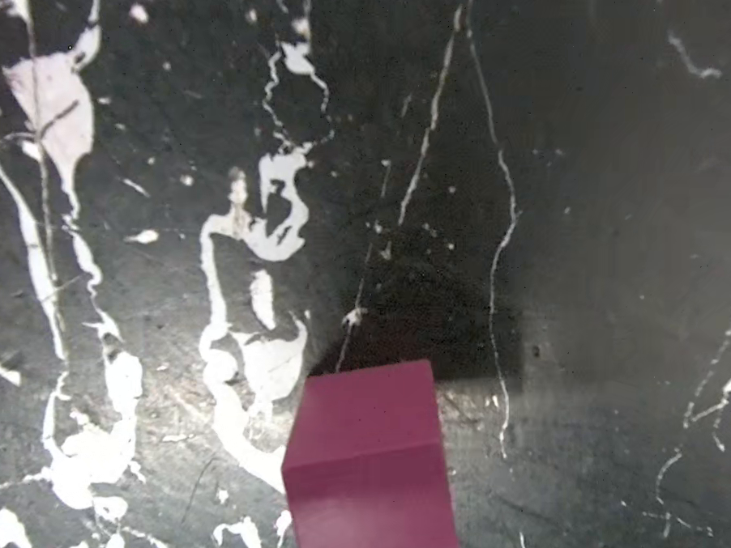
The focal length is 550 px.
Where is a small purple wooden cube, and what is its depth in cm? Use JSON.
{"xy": [367, 484], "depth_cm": 9.6}
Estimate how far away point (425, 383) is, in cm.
11.3
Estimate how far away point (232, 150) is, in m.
0.107
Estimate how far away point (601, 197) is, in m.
0.115
